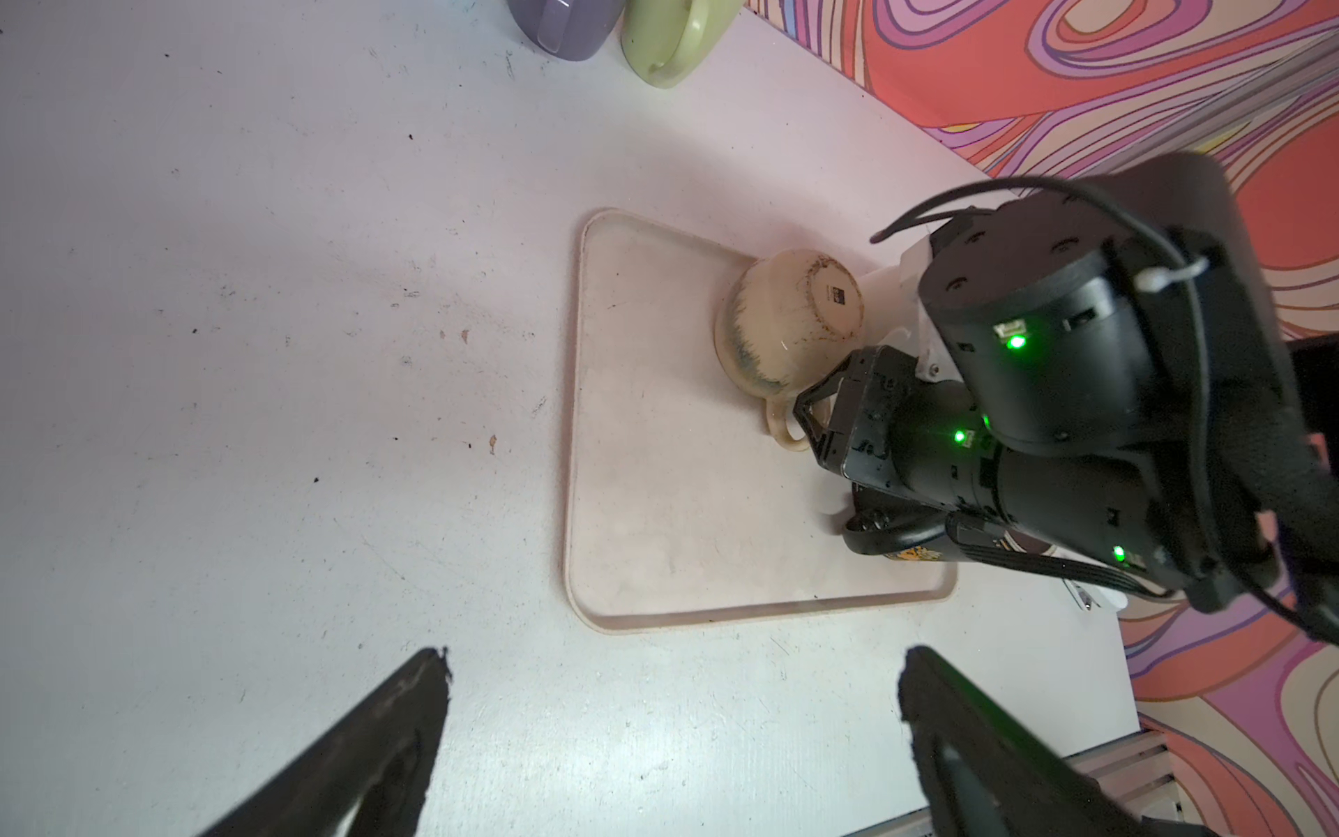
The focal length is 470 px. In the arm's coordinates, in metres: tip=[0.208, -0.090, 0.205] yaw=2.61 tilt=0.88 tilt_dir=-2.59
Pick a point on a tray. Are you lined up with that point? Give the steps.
Tray: at (653, 552)
Spot straight below the gripper: (492, 605)
Offset right in the image ≈ 0.097 m
Offset up in the image ≈ 0.027 m
Image right, in the arm's axes = (cos(yaw), sin(yaw)) = (cos(2.61), sin(2.61)) = (-0.862, 0.507)
Image up, in the arm's axes = (-sin(yaw), cos(yaw)) = (-0.507, -0.862)
Move = offset right · image right + offset up · image up = 0.097 · (-0.862, 0.507) + 0.027 · (-0.507, -0.862) = (-0.097, 0.026) m
Target = tip + move = (0.208, -0.090) + (-0.097, 0.026) = (0.111, -0.064) m
Distance to move = √((-0.097)² + 0.026²) = 0.100 m
Lined up (within 0.02 m)? 0.100 ≥ 0.02, so no
